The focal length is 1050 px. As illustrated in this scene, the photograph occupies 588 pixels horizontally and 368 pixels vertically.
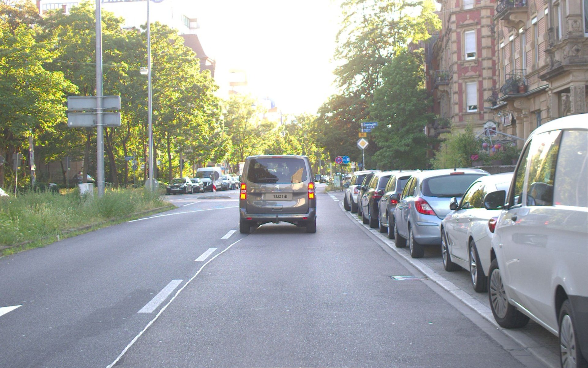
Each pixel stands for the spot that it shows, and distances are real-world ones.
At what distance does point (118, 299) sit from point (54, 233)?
1043 centimetres

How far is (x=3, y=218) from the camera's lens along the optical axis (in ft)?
75.7

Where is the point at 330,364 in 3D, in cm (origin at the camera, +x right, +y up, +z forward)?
(30, -143, 822)

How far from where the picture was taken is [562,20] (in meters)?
35.2

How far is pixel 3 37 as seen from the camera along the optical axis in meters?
62.8

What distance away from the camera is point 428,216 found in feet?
57.4

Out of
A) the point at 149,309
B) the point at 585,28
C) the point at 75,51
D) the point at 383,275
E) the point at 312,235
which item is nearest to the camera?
the point at 149,309

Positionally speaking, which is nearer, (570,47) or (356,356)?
(356,356)

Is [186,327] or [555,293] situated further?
[186,327]

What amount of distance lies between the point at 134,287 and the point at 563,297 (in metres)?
7.46

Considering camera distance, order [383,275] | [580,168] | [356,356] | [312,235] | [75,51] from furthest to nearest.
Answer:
[75,51]
[312,235]
[383,275]
[356,356]
[580,168]

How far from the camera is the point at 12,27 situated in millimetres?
65750

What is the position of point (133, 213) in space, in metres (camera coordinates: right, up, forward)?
(-4.90, -1.01, 32.36)

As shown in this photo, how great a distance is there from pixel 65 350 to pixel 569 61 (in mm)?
27963

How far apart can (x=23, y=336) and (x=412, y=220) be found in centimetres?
1058

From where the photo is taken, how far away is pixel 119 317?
10.8 metres

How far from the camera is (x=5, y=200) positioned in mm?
28151

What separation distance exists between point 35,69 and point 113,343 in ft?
186

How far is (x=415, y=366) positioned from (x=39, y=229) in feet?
49.9

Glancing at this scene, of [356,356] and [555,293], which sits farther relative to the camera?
[356,356]

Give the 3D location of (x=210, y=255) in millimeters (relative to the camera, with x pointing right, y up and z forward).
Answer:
(-1422, -1308, 18406)

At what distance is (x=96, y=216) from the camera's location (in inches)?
1108

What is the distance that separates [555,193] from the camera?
24.6 ft
